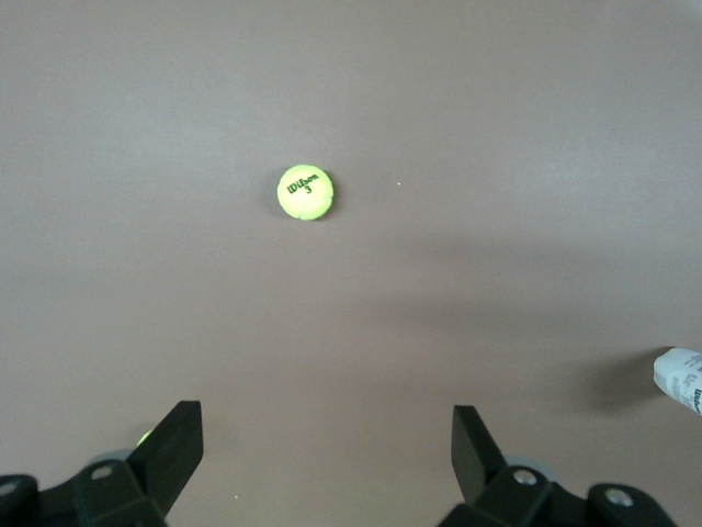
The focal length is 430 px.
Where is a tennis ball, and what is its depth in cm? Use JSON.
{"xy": [305, 189], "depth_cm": 50.5}
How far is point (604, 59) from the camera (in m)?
0.544
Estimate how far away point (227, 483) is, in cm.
64.0
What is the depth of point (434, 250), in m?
0.583
